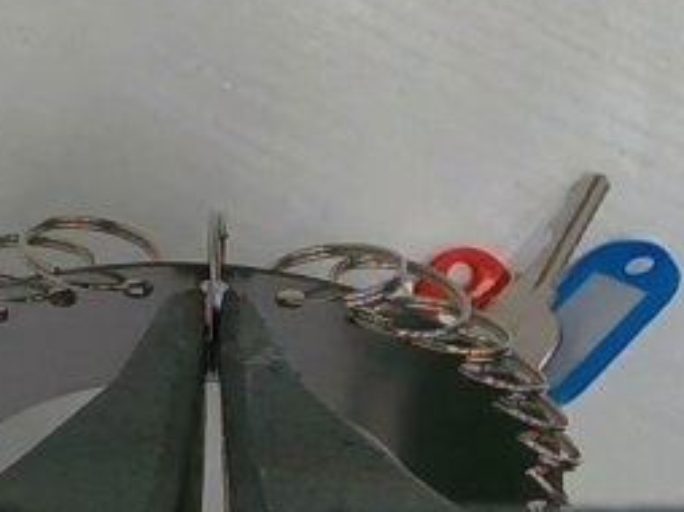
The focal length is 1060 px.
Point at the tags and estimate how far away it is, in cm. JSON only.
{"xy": [604, 316], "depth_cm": 23.3}
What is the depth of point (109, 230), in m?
0.233
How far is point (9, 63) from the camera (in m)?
0.228
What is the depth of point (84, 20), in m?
0.227
